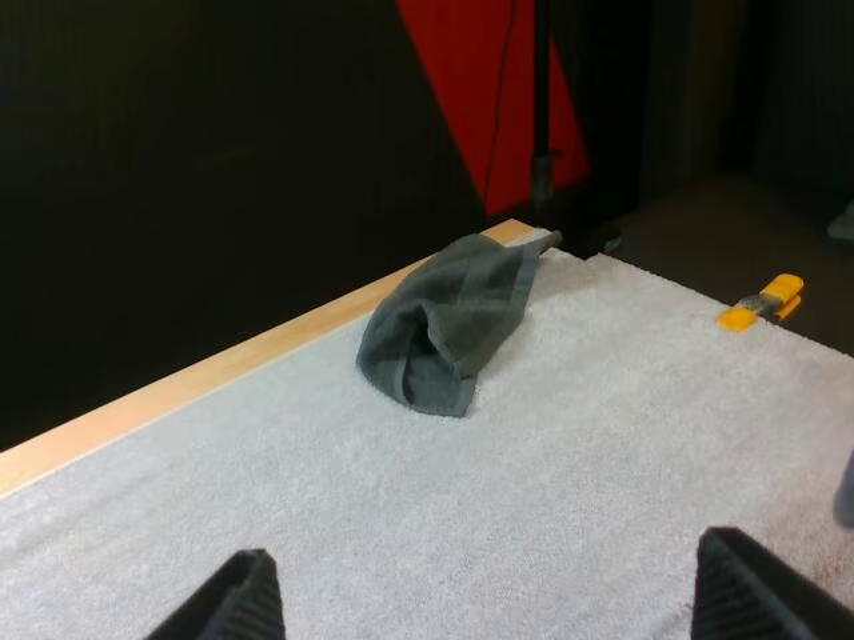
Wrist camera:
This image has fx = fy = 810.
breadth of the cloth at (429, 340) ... 11 centimetres
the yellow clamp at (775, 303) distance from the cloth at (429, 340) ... 35 centimetres
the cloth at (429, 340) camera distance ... 71 centimetres
